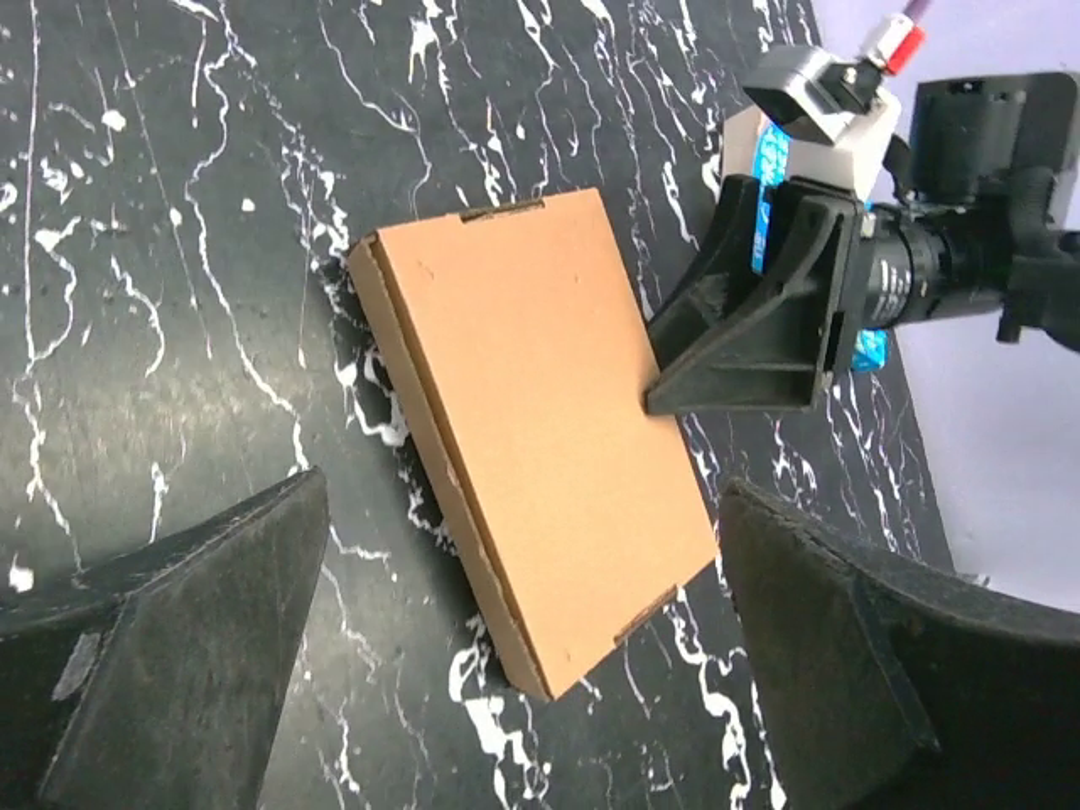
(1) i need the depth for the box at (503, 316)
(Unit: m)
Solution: Somewhere near 0.276 meters.
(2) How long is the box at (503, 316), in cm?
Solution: close to 19.7 centimeters
